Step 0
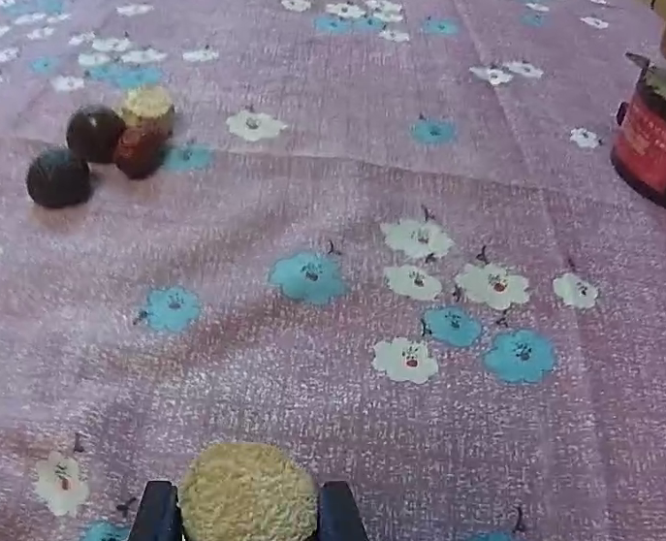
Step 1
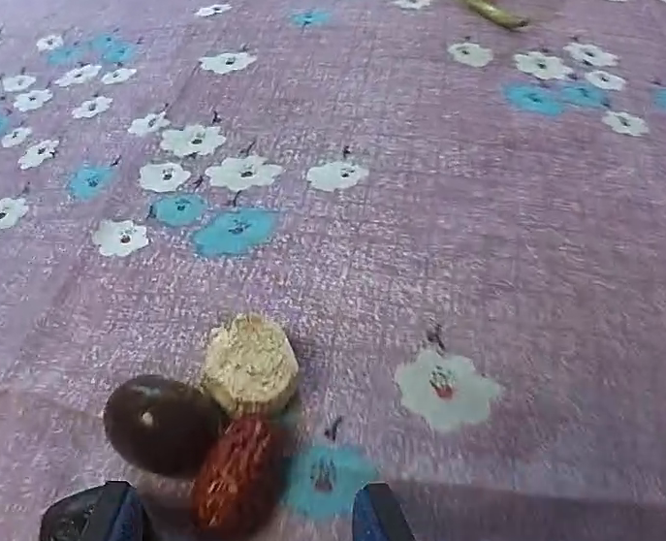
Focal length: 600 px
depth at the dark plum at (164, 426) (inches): 5.0
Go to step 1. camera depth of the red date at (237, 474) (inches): 4.8
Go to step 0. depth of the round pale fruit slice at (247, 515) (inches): 4.2
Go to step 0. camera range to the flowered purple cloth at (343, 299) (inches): 7.9
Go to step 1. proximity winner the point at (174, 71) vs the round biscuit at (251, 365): round biscuit at (251, 365)
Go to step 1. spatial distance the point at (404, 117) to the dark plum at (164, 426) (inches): 6.2
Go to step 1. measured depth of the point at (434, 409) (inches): 5.8
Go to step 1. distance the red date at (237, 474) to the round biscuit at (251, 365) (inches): 1.1
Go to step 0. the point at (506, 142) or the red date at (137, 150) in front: red date at (137, 150)
